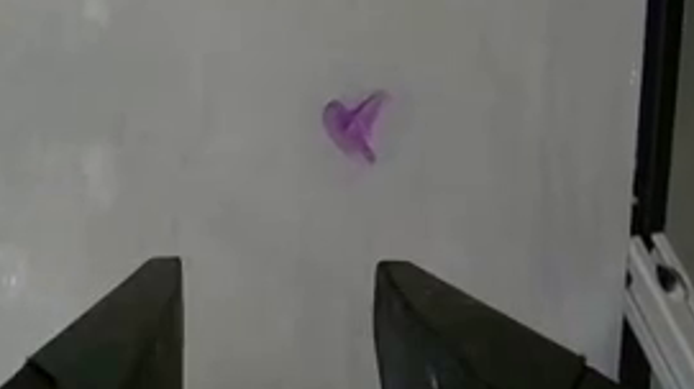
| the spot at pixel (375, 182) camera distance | 283 mm |
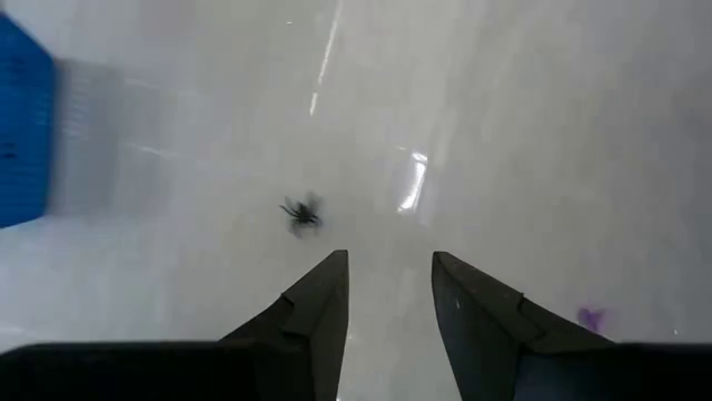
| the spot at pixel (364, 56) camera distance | 277 mm |
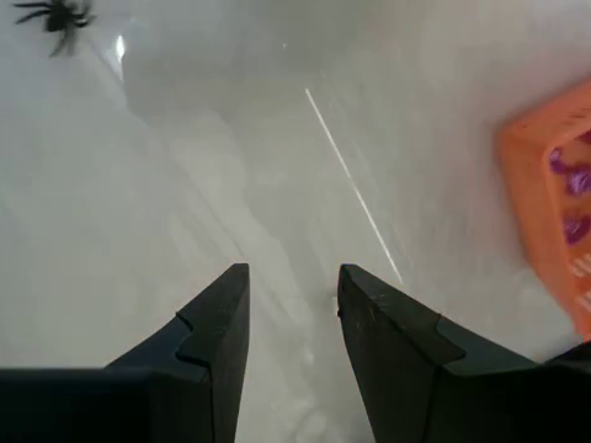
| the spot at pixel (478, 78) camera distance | 239 mm |
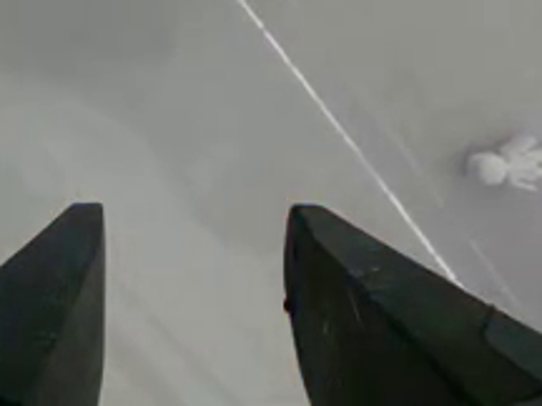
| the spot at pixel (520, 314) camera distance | 355 mm |
